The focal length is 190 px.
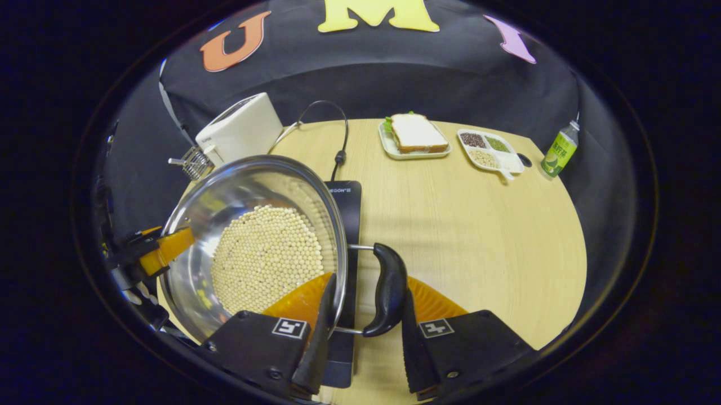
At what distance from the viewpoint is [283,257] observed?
195mm

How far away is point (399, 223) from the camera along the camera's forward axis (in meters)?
0.279

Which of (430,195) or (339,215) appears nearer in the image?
(339,215)

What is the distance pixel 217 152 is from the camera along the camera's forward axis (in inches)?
10.81

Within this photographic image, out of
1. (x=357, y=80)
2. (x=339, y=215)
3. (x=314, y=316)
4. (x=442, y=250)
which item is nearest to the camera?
(x=314, y=316)

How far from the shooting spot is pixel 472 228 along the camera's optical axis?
256mm

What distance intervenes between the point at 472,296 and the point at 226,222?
385 mm

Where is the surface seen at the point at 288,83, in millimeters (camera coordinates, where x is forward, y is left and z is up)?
(417, 237, 453)

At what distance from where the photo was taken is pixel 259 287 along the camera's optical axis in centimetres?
17.2

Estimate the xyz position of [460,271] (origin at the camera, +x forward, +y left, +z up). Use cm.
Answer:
(22.0, -14.2, -10.5)

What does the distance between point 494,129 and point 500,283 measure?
650mm

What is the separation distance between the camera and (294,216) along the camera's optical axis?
0.729 feet

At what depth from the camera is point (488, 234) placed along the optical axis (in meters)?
0.245

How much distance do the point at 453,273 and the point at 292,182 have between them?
9.91 inches

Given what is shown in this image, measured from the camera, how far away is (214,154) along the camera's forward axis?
0.900ft

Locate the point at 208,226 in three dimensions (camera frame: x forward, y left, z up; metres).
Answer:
(0.205, 0.240, -0.034)

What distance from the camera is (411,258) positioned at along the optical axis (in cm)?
24.2

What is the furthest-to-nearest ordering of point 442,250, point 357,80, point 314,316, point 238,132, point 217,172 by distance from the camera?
1. point 357,80
2. point 238,132
3. point 442,250
4. point 217,172
5. point 314,316

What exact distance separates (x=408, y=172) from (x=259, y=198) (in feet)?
0.876

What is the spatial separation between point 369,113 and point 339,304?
0.604m

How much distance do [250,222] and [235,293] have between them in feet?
0.391

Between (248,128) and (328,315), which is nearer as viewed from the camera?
(328,315)

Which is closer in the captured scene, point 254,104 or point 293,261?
point 293,261
